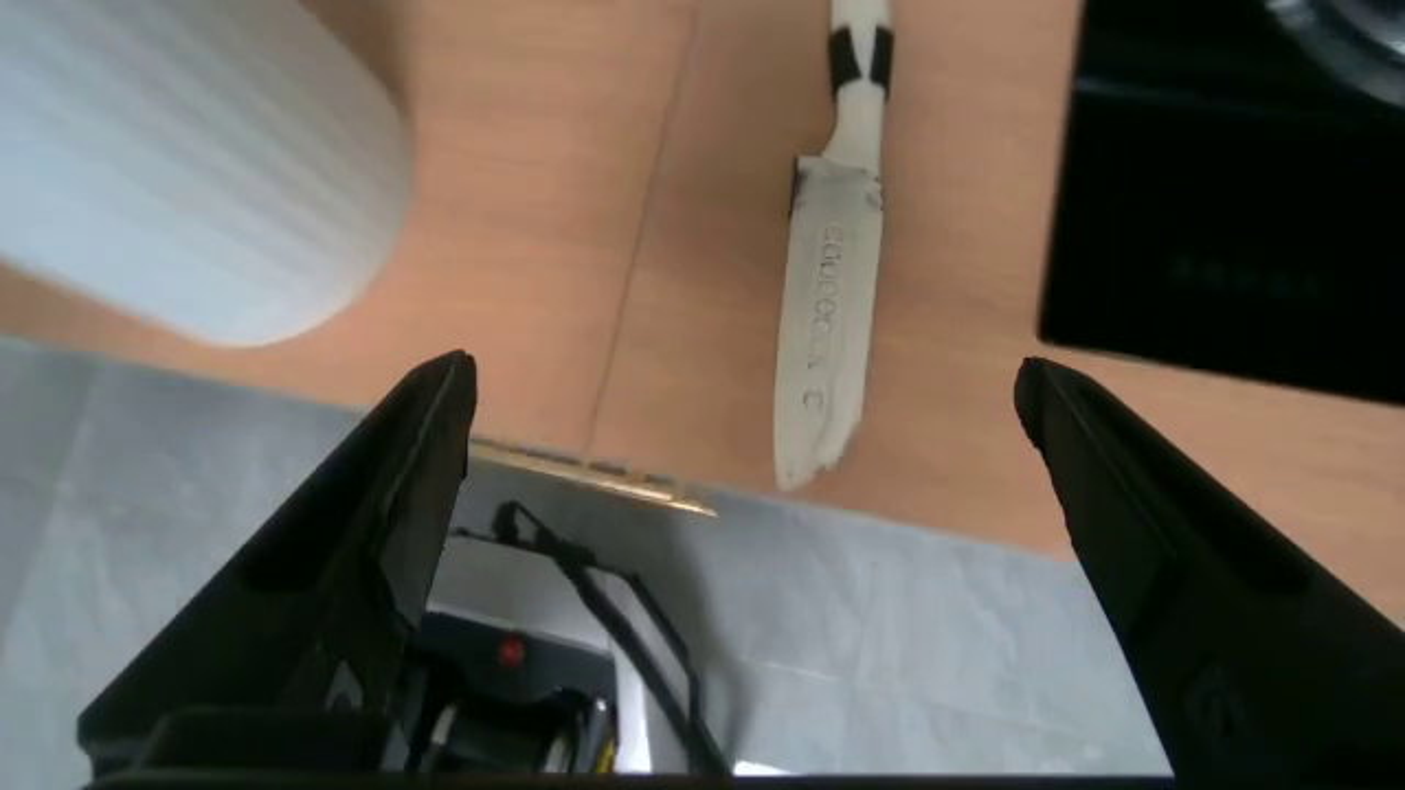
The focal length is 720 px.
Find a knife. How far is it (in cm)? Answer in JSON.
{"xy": [837, 194], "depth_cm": 34.8}
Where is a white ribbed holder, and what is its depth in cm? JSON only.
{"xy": [207, 139], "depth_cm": 25.5}
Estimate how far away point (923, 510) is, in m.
0.333
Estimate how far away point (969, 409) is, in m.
0.340
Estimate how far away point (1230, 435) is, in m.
0.329
